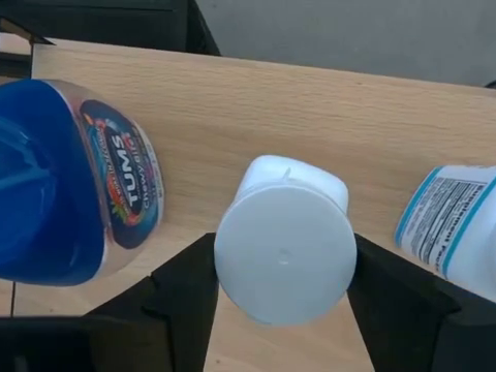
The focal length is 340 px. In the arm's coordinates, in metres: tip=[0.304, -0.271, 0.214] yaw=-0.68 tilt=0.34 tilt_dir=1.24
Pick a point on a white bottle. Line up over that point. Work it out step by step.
White bottle: pixel (284, 253)
Where the gripper would land: (285, 245)
Error right in the picture ≈ 0.000 m
Error up in the picture ≈ 0.001 m
Picture right, in the arm's axes = (cos(yaw), sin(yaw)) = (cos(-0.68), sin(-0.68)) = (0.778, -0.629)
Picture up, in the arm's axes = (-sin(yaw), cos(yaw)) = (0.629, 0.778)
Move = error right × picture right + error up × picture up = 0.000 × (0.778, -0.629) + 0.001 × (0.629, 0.778) = (0.001, 0.001) m
Goal = tip + move = (0.304, -0.271) + (0.001, 0.001) = (0.305, -0.270) m
Distance to move = √(0.001² + 0.001²) = 0.001 m
Lined up before the move (within 0.02 m)? 0.001 < 0.02, so yes
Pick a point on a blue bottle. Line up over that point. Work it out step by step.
Blue bottle: pixel (18, 186)
Where the gripper would land: (285, 245)
Error right in the picture ≈ -0.073 m
Error up in the picture ≈ 0.019 m
Picture right, in the arm's axes = (cos(yaw), sin(yaw)) = (cos(-0.68), sin(-0.68)) = (0.778, -0.629)
Picture up, in the arm's axes = (-sin(yaw), cos(yaw)) = (0.629, 0.778)
Move = error right × picture right + error up × picture up = -0.073 × (0.778, -0.629) + 0.019 × (0.629, 0.778) = (-0.045, 0.061) m
Goal = tip + move = (0.304, -0.271) + (-0.045, 0.061) = (0.259, -0.210) m
Distance to move = √((-0.045)² + 0.061²) = 0.076 m
Lined up before the move (within 0.02 m)? 0.076 ≥ 0.02, so no
